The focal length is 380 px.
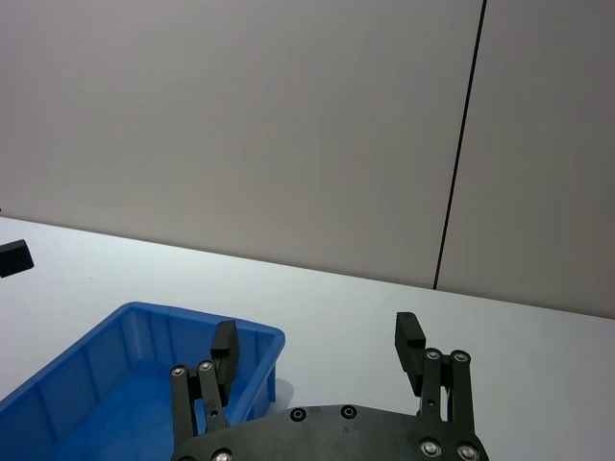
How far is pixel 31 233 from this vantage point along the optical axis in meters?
0.69

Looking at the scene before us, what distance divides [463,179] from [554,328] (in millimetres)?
225

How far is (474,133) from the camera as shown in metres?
0.47

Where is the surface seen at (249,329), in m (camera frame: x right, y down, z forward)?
(-0.054, 0.094, 0.361)

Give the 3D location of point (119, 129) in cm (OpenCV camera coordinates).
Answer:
(-30.3, -16.6, 61.2)

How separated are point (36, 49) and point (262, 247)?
481 mm

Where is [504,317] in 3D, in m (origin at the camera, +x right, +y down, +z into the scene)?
(0.265, 0.115, 0.500)

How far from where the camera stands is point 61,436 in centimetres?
31.9

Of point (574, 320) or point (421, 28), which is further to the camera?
point (574, 320)

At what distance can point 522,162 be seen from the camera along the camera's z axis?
0.47 m

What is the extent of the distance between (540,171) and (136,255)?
1.992ft

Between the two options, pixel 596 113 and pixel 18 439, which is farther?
pixel 596 113

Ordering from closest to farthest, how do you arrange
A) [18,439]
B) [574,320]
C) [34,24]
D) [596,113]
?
[18,439] → [596,113] → [574,320] → [34,24]

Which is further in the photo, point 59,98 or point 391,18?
point 59,98

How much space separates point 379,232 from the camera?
56.1 centimetres

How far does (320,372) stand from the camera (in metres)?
0.41

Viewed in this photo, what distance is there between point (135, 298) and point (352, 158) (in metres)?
0.36

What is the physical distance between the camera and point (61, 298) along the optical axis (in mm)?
520

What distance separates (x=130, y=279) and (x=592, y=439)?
1.907 feet

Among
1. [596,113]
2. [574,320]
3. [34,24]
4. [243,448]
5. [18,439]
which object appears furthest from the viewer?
[34,24]

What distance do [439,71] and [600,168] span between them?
221mm

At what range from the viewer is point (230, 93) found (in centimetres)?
54.4

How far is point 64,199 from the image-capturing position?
70.4cm
